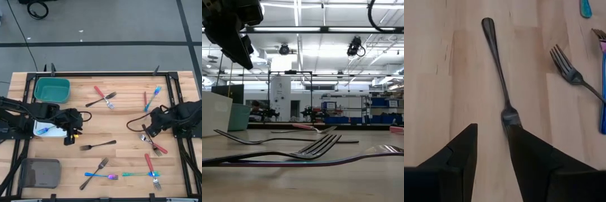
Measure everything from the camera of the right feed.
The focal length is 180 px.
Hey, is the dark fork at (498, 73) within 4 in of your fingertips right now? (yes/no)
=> no
